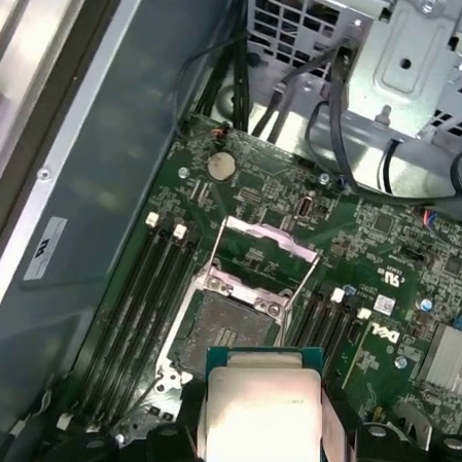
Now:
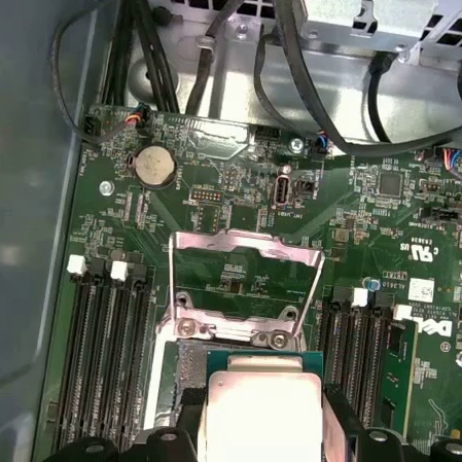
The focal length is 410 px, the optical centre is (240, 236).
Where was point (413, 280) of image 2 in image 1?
[380, 296]
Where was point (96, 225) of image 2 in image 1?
[169, 196]
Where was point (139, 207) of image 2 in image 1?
[202, 191]
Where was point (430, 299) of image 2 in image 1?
[389, 313]
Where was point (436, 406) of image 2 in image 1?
[371, 389]
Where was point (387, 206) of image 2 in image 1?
[376, 239]
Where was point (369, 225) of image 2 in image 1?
[360, 249]
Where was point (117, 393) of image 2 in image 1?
[153, 314]
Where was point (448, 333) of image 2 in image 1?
[394, 341]
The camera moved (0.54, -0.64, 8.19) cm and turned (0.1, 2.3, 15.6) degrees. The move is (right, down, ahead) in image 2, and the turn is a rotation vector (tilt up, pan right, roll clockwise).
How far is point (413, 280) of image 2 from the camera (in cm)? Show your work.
Match in image 1: (380, 296)
Lens distortion: small
Without the rotation = (380, 296) rotated by (-0.1, -2.3, -15.6) degrees = (373, 259)
Shift in x = 373 − 413 = -40 px
Pixels from centre = 373 − 240 = 133 px
Depth = (focal length × move right − pixels from centre × move ahead) ÷ shift = (410 × 0.54 − 133 × 8.19) ÷ (-40) = (221.4 − 1089.27) ÷ (-40) = -867.87 ÷ (-40) = 21.7 cm
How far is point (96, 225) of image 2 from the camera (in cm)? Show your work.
Match in image 1: (169, 196)
Lens distortion: small
Without the rotation = (169, 196) rotated by (-0.1, -2.3, -15.6) degrees = (144, 219)
Shift in x = 144 − 96 = 48 px
Pixels from centre = 144 − 240 = -96 px
Depth = (focal length × move right − pixels from centre × move ahead) ÷ shift = (410 × 0.54 − (-96) × 8.19) ÷ 48 = (221.4 − (-786.24)) ÷ 48 = 1007.64 ÷ 48 = 21.0 cm
